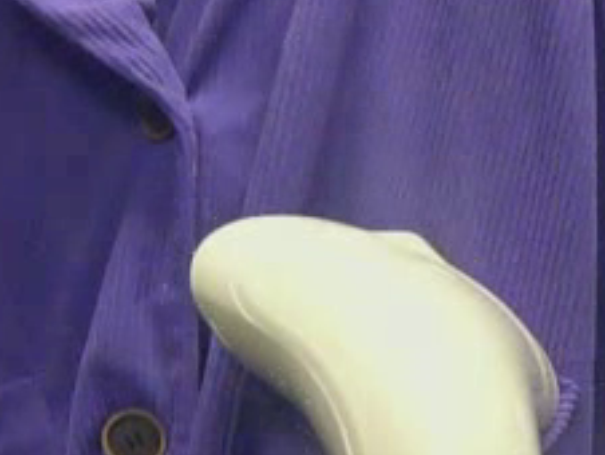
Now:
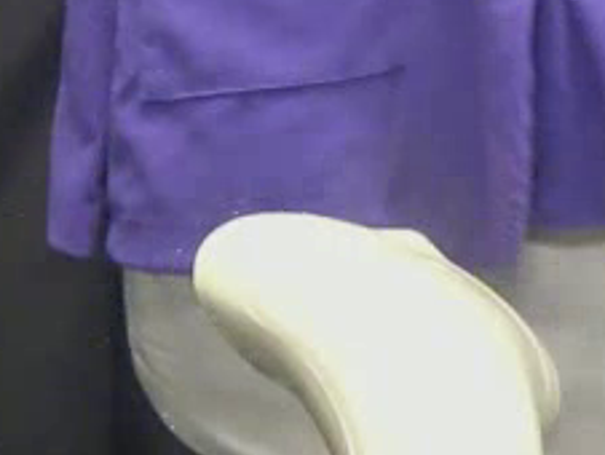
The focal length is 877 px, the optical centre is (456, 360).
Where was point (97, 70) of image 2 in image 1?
out of view
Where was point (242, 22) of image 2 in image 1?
out of view
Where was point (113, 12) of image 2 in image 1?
out of view
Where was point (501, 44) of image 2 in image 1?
out of view
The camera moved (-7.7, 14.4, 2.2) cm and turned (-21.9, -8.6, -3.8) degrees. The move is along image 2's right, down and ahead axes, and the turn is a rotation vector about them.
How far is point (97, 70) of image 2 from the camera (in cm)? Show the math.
Match in image 1: out of view, so can't triangulate
Depth ~ 38.0 cm
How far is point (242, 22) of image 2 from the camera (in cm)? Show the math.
Match in image 1: out of view, so can't triangulate
Depth ~ 32.8 cm
